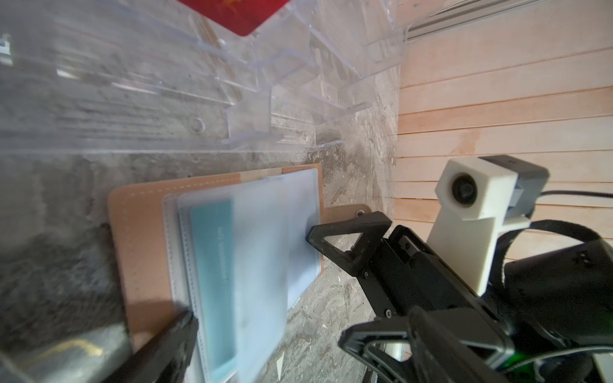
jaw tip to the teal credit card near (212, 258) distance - 2.0 inches
